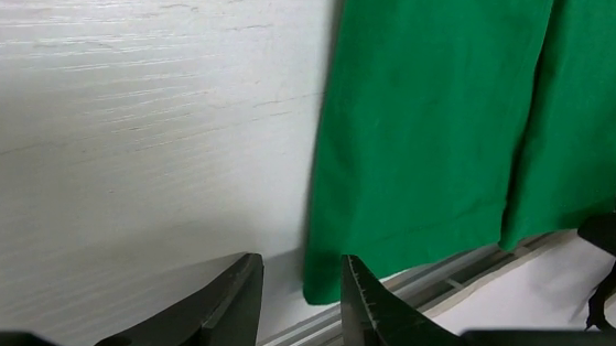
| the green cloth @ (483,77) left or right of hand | right |
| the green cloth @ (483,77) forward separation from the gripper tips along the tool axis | 7.6 centimeters |
